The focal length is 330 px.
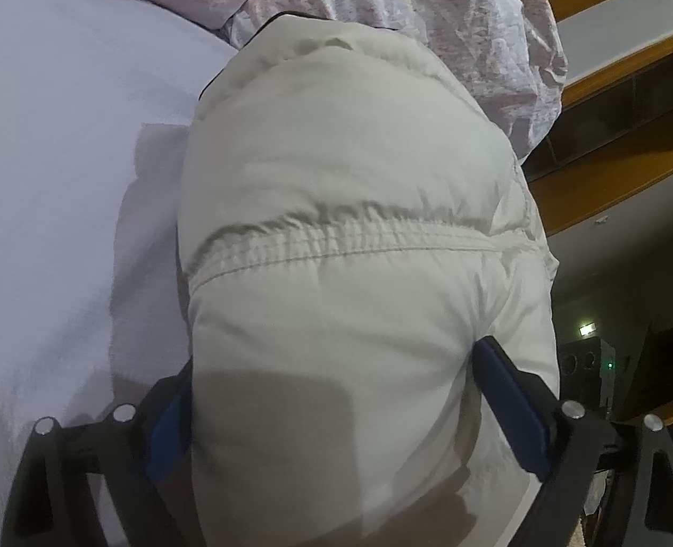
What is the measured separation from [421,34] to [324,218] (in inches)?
12.90

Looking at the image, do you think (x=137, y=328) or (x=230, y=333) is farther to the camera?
(x=137, y=328)

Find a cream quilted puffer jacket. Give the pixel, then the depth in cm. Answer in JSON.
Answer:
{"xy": [352, 165], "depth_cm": 9.2}

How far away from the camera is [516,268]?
122mm

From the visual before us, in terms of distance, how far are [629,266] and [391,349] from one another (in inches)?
156.47

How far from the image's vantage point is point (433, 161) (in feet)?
0.327

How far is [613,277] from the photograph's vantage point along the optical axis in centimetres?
266.1

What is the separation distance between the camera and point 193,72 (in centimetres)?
18.0

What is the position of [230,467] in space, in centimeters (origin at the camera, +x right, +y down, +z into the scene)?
(-3.2, 5.9, 8.2)

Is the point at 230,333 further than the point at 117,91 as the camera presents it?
No

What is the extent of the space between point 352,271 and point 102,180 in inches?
4.53

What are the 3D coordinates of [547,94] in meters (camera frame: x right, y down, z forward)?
(0.373, -0.313, 0.424)

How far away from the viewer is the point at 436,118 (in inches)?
4.12

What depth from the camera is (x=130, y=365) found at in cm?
11.0

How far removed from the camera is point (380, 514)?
81mm

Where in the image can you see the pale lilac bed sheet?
(33,149)

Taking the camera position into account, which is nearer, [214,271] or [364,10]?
[214,271]

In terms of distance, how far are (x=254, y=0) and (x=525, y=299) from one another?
315 mm

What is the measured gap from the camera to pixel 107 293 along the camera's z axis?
0.361 ft
